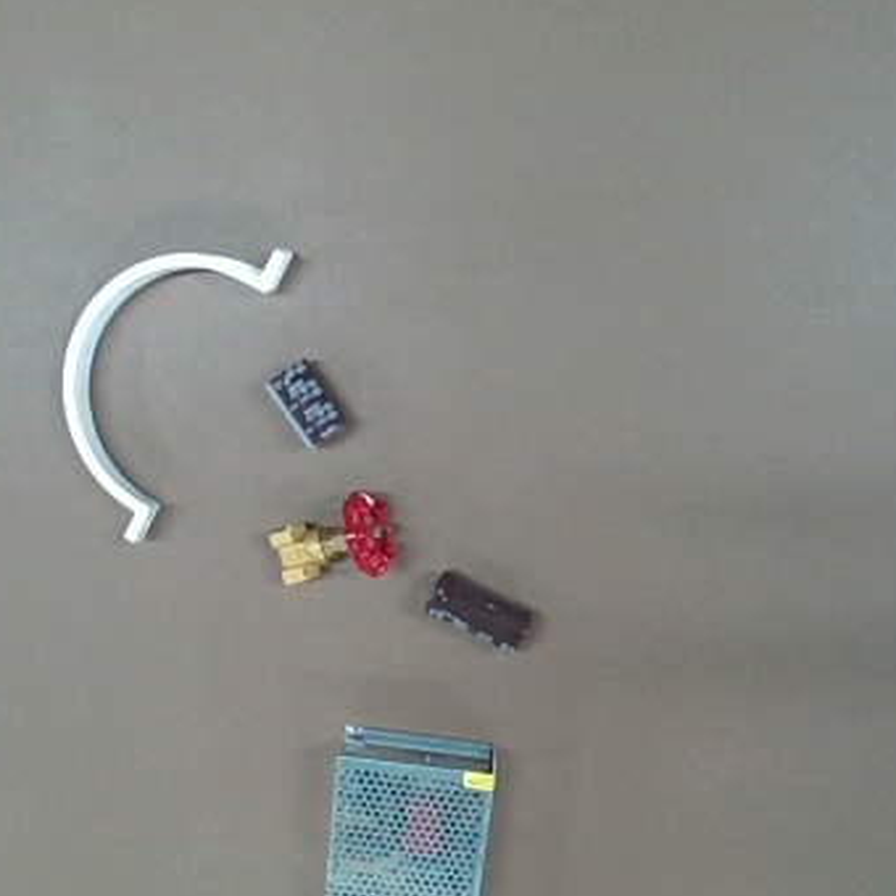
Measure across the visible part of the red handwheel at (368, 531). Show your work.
True size ≈ 5.2 cm
Opposite edges: (364, 490), (374, 576)
Size in the image = √((374 - 364)² + (576 - 490)²) = 87 px
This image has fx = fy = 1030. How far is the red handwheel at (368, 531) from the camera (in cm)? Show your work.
Depth = focal length · true size / size in the image = 1030 · 5.2 / 87 = 61.6 cm
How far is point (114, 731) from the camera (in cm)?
68.5
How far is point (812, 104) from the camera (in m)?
0.57
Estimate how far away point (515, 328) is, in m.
0.61
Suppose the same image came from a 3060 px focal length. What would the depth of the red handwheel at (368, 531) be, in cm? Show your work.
Depth = focal length · true size / size in the image = 3060 · 5.2 / 87 = 182.9 cm
